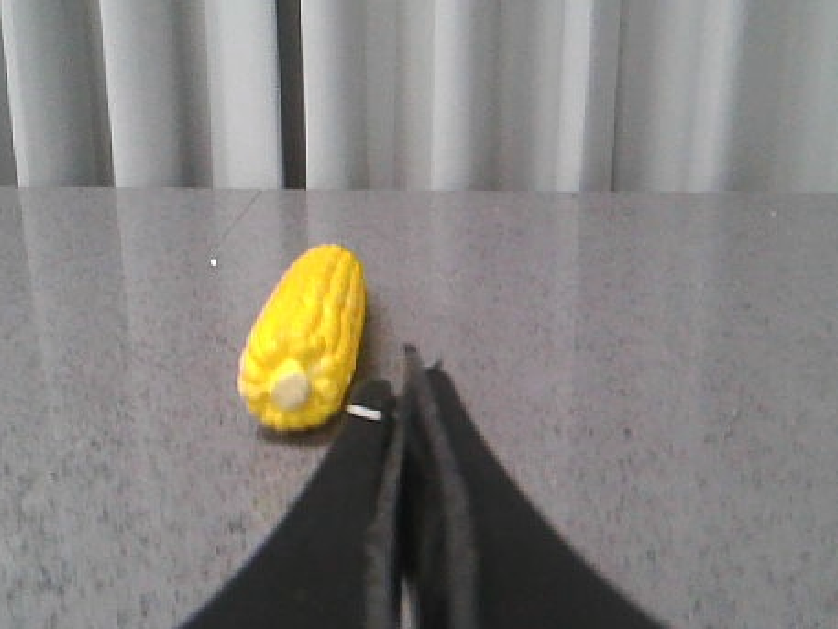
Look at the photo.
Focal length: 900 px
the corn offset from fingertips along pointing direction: 225 millimeters
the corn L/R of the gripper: Left
